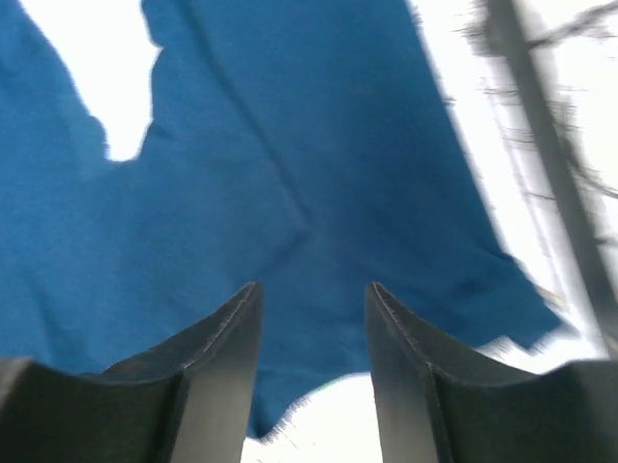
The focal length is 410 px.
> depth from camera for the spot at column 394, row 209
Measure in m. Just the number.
0.202
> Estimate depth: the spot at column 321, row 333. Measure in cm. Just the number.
22.0
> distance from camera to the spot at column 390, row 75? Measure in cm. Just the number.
18.9
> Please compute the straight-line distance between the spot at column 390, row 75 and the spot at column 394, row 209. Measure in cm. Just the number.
6.3
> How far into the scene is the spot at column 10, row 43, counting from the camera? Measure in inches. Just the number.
8.4
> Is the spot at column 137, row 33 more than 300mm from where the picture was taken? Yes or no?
no
